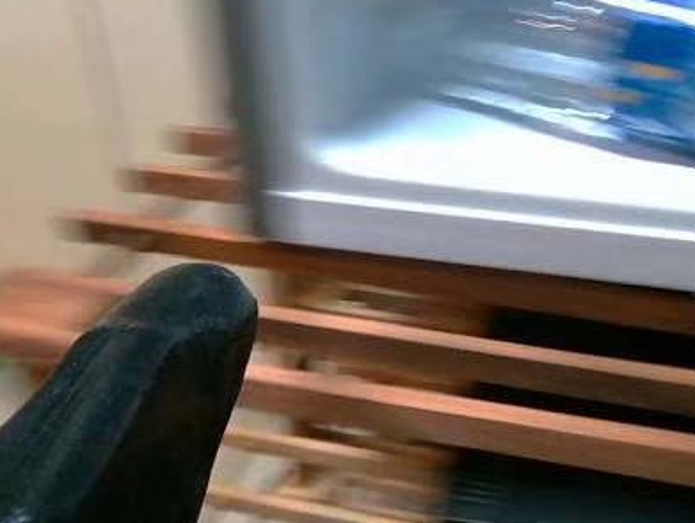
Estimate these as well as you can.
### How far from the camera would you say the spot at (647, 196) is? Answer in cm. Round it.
approx. 23 cm

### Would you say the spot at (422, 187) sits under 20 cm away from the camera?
no

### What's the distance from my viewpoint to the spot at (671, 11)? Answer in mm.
approx. 218 mm

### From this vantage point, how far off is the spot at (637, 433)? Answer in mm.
approx. 219 mm

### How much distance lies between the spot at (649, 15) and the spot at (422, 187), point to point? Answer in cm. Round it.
approx. 9 cm

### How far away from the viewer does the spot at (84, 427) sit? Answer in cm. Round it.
approx. 6 cm

